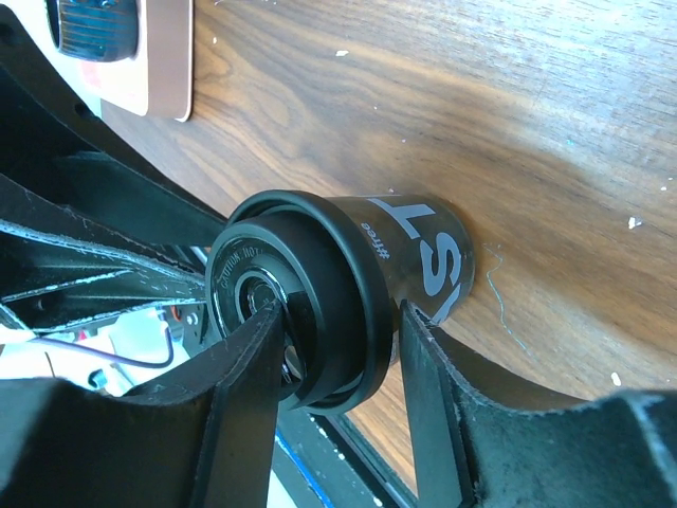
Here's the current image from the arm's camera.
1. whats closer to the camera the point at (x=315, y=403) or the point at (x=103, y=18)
The point at (x=315, y=403)
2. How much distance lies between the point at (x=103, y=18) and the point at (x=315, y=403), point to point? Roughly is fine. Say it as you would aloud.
Fifteen inches
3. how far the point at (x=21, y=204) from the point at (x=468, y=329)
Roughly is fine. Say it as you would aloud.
Eight inches
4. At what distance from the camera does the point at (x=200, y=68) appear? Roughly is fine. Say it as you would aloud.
Fourteen inches
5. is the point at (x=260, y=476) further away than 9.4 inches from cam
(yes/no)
No
